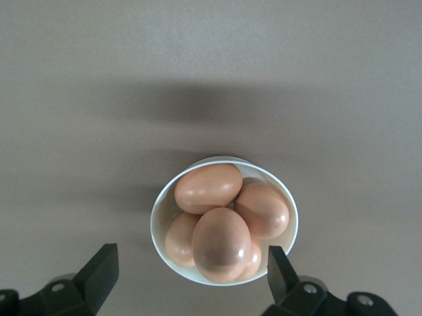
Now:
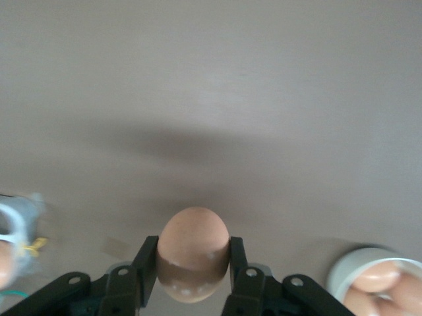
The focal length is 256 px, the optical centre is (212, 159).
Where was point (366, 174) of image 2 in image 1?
[179, 47]
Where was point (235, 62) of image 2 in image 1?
out of view
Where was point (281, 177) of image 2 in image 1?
[54, 69]
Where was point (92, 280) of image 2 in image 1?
on the gripper
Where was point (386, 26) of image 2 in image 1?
out of view
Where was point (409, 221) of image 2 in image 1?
[260, 114]
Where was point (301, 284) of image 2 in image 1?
on the gripper
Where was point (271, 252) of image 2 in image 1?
[77, 179]
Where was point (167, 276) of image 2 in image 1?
moved
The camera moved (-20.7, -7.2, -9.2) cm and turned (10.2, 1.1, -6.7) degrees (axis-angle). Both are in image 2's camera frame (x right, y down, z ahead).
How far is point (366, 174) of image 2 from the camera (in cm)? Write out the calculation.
Same point in image 1: (179, 47)
Lens distortion: small
Without the rotation = (179, 47) rotated by (-10.2, -1.1, 6.7) degrees = (186, 95)
Shift in x = 186 - 366 = -180 px
Pixels from centre = 186 - 212 = -26 px
Depth = (focal length × move right - pixels from centre × move ahead) / shift = (256 × (-20.7) - (-26) × (-9.2)) / (-180) = (-5299.2 - 239.2) / (-180) = -5538.4 / (-180) = 30.8 cm
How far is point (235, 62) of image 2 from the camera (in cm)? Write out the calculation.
Same point in image 1: out of view, so can't triangulate
Depth by eye ≈ 28.4 cm
